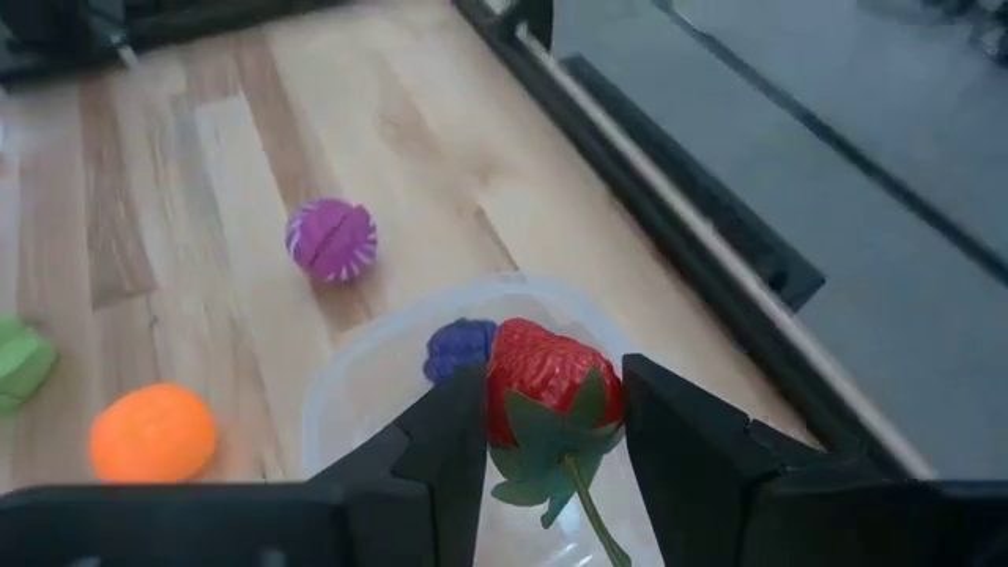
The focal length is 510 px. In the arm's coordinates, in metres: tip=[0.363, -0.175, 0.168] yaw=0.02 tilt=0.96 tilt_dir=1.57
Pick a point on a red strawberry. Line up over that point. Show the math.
Red strawberry: at (545, 383)
Going straight down, the gripper lands at: (555, 374)
Gap right in the image: about -0.003 m
Gap up in the image: about -0.006 m
Image right, in the arm's axes = (cos(yaw), sin(yaw)) = (cos(0.02), sin(0.02)) = (1.000, 0.020)
Image up, in the arm's axes = (-sin(yaw), cos(yaw)) = (-0.020, 1.000)
Move = gap right * image right + gap up * image up = -0.003 * (1.000, 0.020) + (-0.006) * (-0.020, 1.000) = (-0.003, -0.006) m
Goal = tip + move = (0.363, -0.175) + (-0.003, -0.006) = (0.360, -0.181) m
Length of the move = sqrt((-0.003)^2 + (-0.006)^2) = 0.007 m
Lined up before the move (within 0.02 m)? 0.007 < 0.02, so yes
